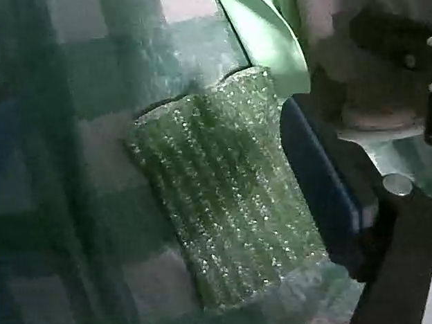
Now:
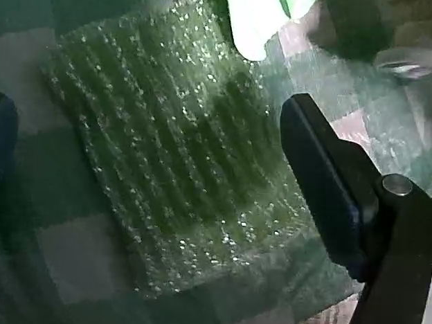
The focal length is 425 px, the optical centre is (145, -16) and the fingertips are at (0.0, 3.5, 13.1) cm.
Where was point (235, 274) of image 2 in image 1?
[281, 291]
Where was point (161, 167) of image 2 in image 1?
[221, 210]
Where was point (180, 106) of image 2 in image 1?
[233, 163]
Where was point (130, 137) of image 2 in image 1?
[197, 189]
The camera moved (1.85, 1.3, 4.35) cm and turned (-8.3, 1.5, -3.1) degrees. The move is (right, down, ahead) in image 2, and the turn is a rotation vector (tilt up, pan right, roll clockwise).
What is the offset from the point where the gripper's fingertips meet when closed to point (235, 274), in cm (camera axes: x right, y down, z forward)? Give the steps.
Match in image 1: (281, 291)
Lens distortion: too large to triangulate
Estimated depth ≈ 13.9 cm
Right of the camera ≈ 3.6 cm
Down from the camera ≈ 11.6 cm
Offset = (right, down, depth) - fingertips = (3.6, 11.6, 13.9) - (0.0, 3.5, 13.1) = (3.6, 8.1, 0.8) cm
Between the fingers? no
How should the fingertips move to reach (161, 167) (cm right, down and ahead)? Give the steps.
Match in image 1: (221, 210)
Lens distortion: too large to triangulate
Estimated depth ≈ 13.5 cm
Right of the camera ≈ 0.5 cm
Down from the camera ≈ 6.2 cm
Offset = (right, down, depth) - fingertips = (0.5, 6.2, 13.5) - (0.0, 3.5, 13.1) = (0.5, 2.7, 0.4) cm
Between the fingers? no
